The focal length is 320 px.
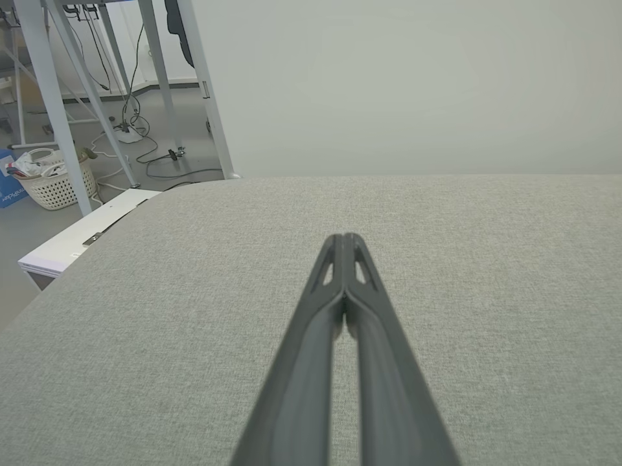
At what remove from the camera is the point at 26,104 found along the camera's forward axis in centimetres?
211.2

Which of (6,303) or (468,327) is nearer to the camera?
(468,327)

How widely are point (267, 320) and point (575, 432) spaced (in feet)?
0.696

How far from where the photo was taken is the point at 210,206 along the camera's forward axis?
42.3 cm

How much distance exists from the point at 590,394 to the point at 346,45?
0.583 metres

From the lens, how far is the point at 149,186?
1342mm

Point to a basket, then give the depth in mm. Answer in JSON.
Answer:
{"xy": [52, 185], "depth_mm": 1192}

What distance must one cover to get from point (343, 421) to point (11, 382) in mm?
254

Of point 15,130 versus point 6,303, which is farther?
point 15,130

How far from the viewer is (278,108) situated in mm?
647

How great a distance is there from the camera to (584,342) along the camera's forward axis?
0.677 ft

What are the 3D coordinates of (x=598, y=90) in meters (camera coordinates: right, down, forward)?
(0.517, -0.255, 0.508)

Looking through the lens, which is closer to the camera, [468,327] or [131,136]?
[468,327]

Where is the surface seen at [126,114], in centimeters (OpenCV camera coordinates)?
(-111.1, -71.3, 191.0)

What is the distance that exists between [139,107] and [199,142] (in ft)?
3.383

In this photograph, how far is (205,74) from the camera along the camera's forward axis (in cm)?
63.3

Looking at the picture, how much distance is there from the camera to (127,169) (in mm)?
1298

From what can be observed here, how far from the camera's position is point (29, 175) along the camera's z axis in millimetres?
1184
